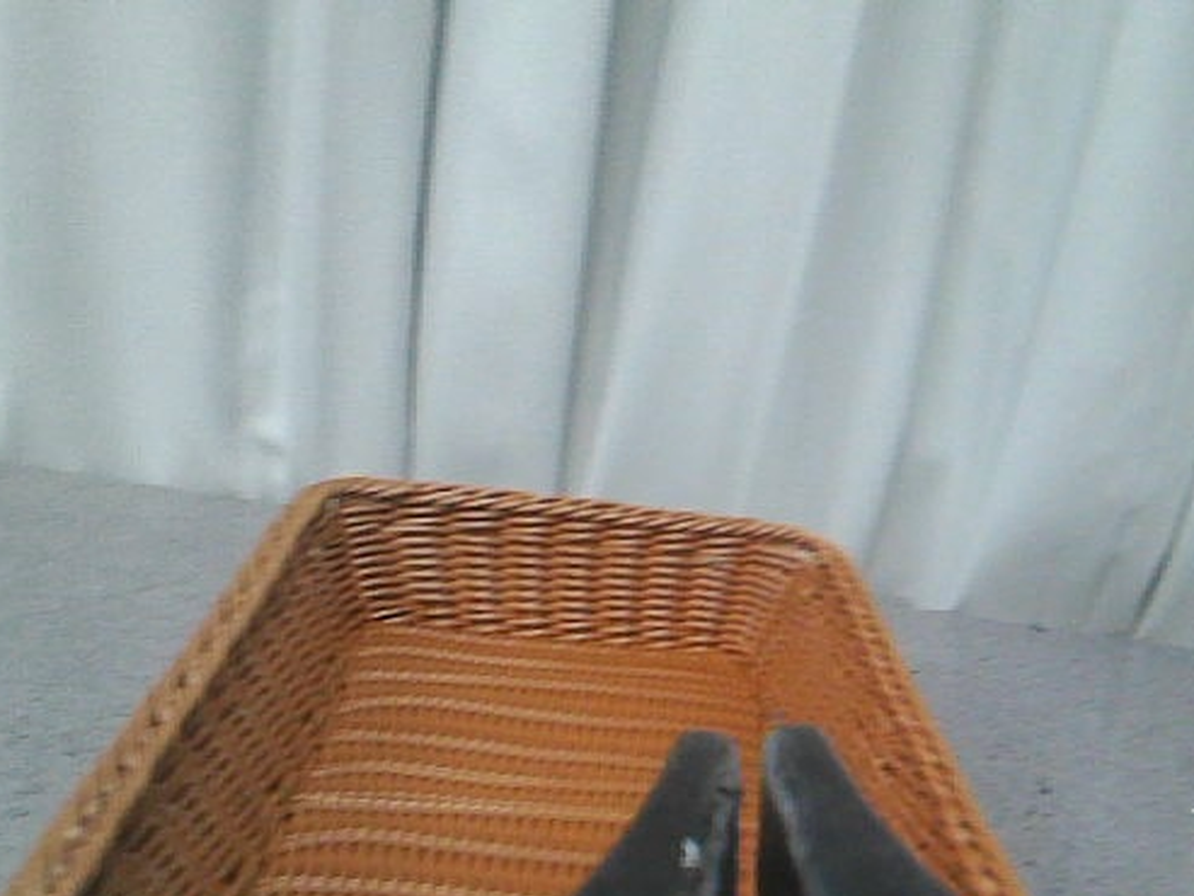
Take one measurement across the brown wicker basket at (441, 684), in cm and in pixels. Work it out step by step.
Actual size ≈ 28.0 cm
Opposite edges: (14, 879), (908, 680)
Size in pixels = √((908 - 14)² + (879 - 680)²) = 916 px
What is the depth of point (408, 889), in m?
0.36
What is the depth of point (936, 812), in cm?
36.5
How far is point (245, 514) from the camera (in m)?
0.63
